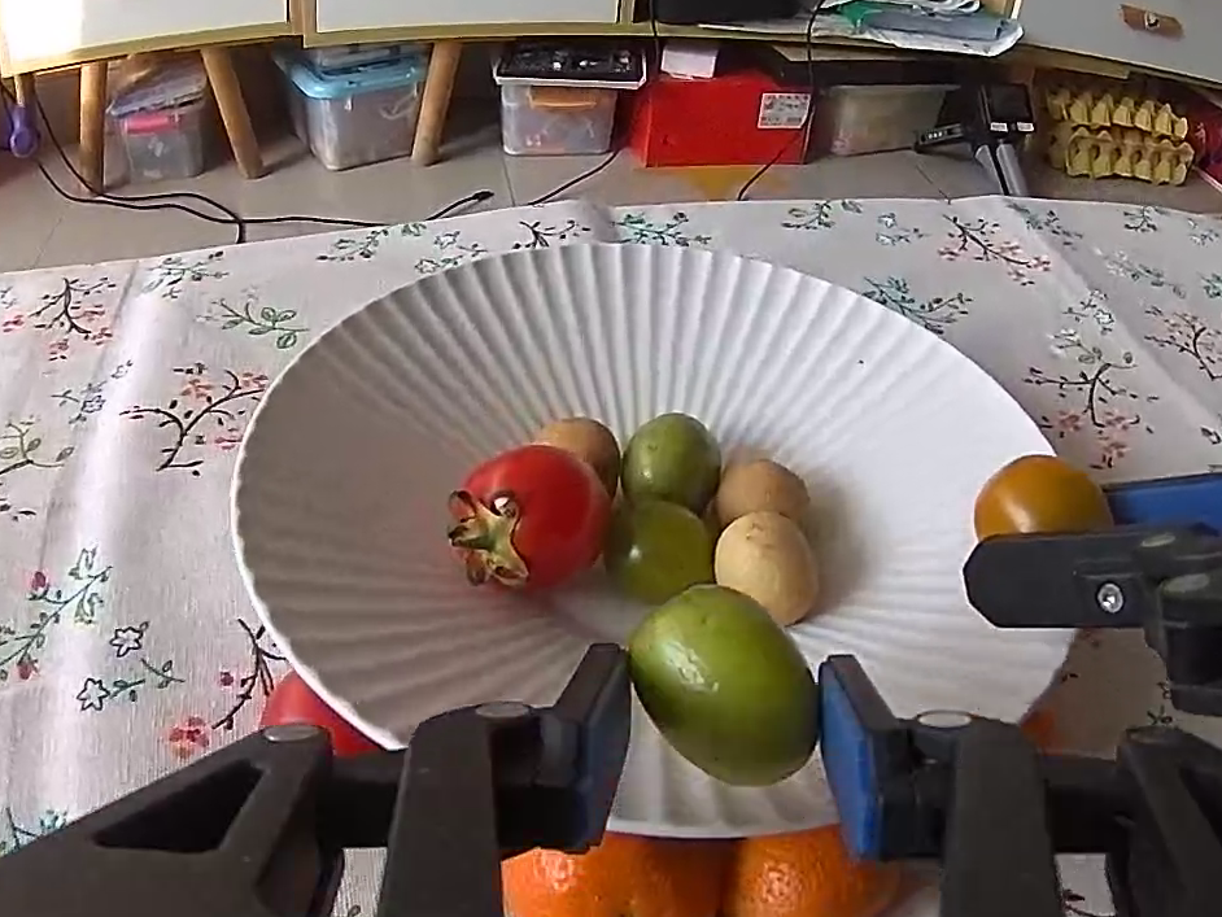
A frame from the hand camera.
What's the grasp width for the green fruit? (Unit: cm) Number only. 2.5
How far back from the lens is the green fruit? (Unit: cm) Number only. 14.2
